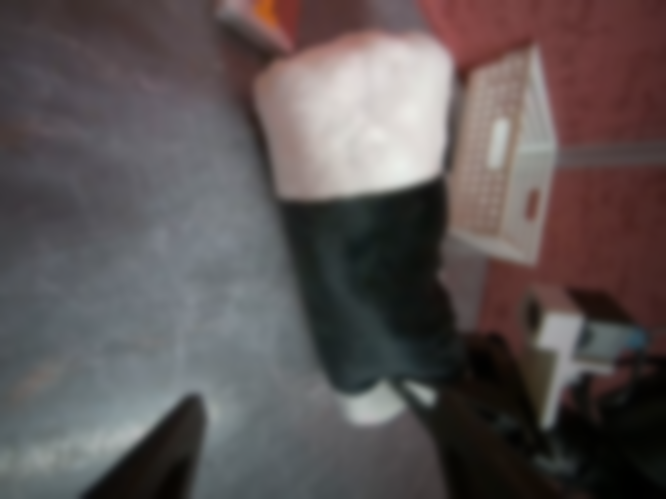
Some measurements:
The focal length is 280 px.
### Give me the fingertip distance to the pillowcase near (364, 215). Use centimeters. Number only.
10.0

